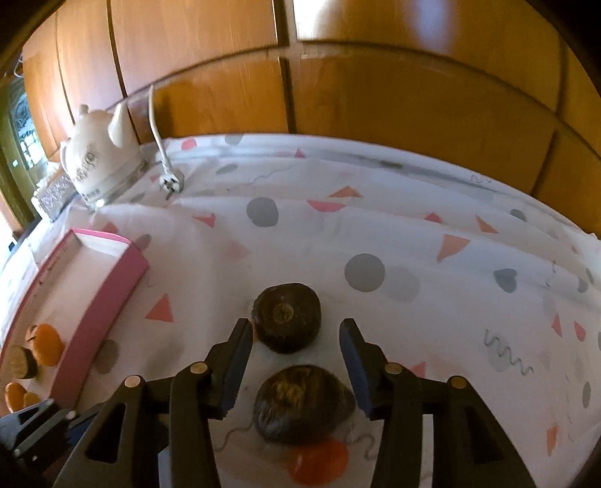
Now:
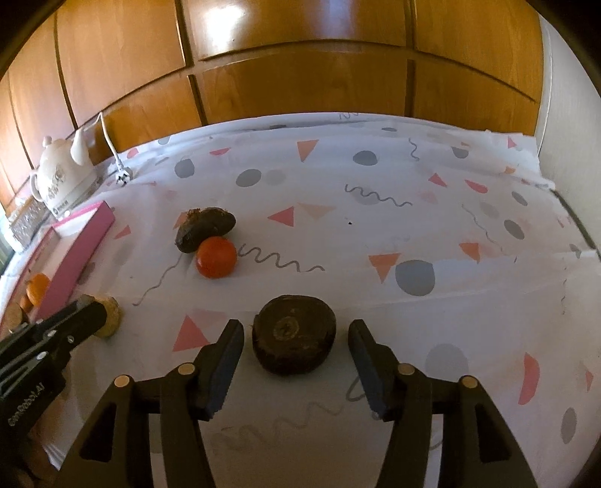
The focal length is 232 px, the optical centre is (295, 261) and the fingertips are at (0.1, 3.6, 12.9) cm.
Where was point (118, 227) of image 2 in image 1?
[153, 290]
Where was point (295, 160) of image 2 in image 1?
[430, 258]
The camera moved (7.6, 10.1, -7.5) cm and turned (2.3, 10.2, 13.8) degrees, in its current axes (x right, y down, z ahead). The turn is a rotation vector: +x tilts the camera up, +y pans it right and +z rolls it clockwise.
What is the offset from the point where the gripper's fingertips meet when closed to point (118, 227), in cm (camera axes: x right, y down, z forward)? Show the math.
Same point in image 1: (153, 290)
Lens distortion: too large to triangulate
Estimated depth ≈ 21.7 cm
Right of the camera ≈ -21.3 cm
Down from the camera ≈ -4.1 cm
From the fingertips = (right, down, depth) − fingertips = (-21.3, -4.1, 21.7) − (0.1, 3.6, 12.9) = (-21.4, -7.7, 8.8) cm
Would closing now pinch that exact spot? no
